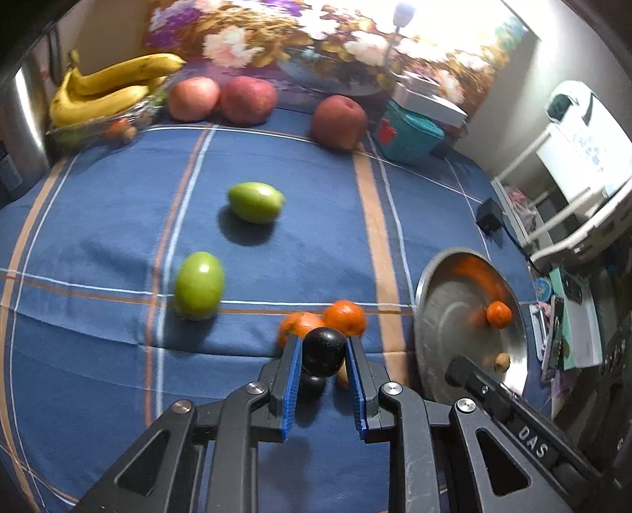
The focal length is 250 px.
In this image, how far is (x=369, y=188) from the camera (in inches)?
11.50

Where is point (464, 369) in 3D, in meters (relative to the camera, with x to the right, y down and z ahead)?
(0.101, 0.075, 0.131)

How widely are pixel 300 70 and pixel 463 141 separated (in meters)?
0.422

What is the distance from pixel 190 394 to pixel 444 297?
0.895 ft

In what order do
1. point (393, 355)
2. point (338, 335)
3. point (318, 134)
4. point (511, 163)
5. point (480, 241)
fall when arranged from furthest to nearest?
point (511, 163), point (480, 241), point (318, 134), point (393, 355), point (338, 335)

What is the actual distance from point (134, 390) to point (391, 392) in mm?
177

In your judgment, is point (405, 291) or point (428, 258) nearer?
point (405, 291)

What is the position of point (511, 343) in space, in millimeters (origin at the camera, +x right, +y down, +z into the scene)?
(278, 117, 249)

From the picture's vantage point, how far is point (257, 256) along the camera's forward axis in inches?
8.13

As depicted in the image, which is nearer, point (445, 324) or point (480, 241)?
point (445, 324)

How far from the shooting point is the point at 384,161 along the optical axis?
0.338 m

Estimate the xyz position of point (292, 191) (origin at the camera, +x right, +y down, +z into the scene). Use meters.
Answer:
(-0.024, -0.068, 0.251)

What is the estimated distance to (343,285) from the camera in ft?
0.712

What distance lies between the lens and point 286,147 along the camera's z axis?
283 mm

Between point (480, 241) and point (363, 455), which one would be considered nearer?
point (363, 455)

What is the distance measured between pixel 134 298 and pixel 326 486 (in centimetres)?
21.7

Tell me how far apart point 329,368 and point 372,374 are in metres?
0.034

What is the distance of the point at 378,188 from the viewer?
0.298 meters

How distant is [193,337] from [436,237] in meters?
0.298

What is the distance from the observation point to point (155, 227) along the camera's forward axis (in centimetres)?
18.8

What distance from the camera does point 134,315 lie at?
0.149 meters

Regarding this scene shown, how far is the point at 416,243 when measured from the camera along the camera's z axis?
0.275 m

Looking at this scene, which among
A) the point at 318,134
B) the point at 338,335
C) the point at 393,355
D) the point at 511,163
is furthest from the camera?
the point at 511,163
